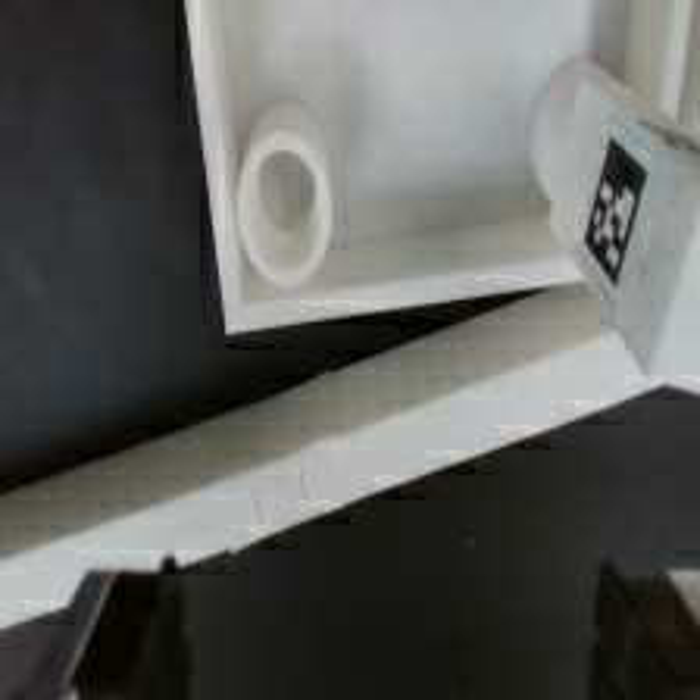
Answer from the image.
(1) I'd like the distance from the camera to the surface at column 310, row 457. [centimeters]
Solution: 20.4 centimeters
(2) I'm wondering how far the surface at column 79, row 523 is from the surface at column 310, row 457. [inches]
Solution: 3.9 inches
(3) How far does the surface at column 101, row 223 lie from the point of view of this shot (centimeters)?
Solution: 20.2 centimeters
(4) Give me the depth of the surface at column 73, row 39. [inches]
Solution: 7.2 inches
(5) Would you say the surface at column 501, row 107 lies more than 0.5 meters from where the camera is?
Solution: nope
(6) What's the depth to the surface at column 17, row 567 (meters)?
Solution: 0.208 meters
